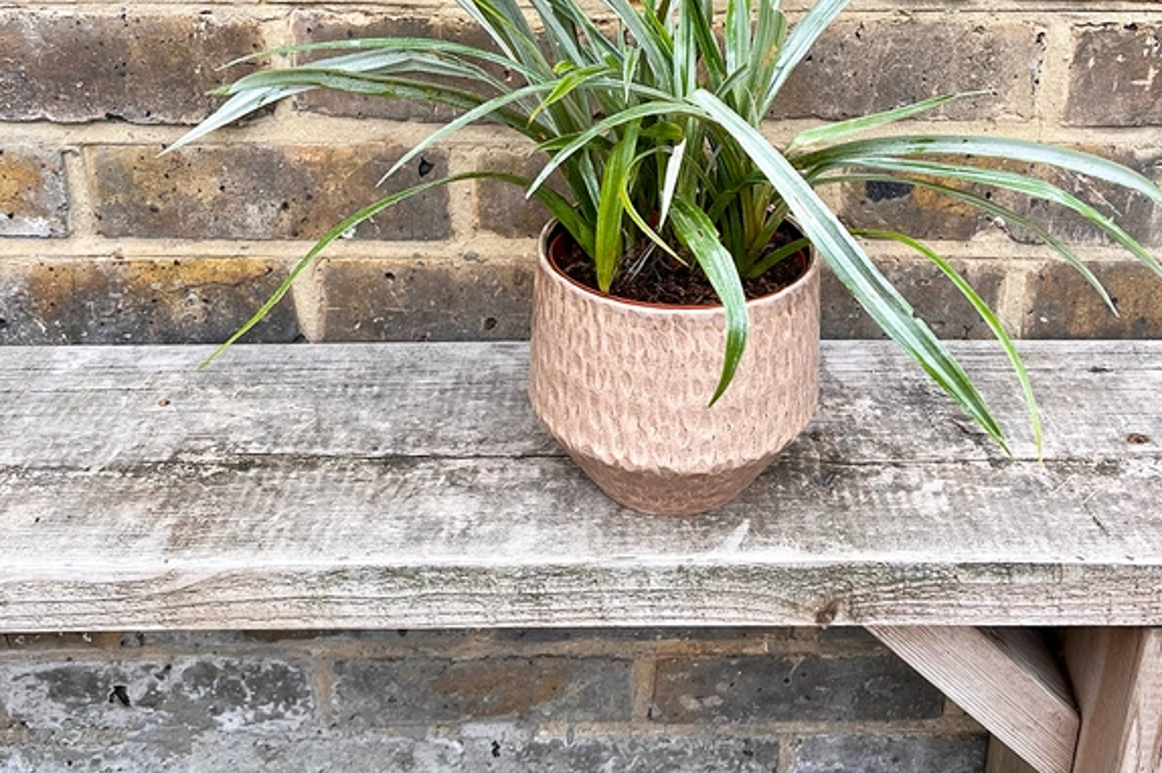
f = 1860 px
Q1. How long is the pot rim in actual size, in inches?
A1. 4.8 inches

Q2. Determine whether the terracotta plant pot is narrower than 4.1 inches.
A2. nope

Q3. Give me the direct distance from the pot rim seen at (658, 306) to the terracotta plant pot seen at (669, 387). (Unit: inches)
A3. 1.5 inches

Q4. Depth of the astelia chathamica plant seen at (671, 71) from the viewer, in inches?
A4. 34.5 inches

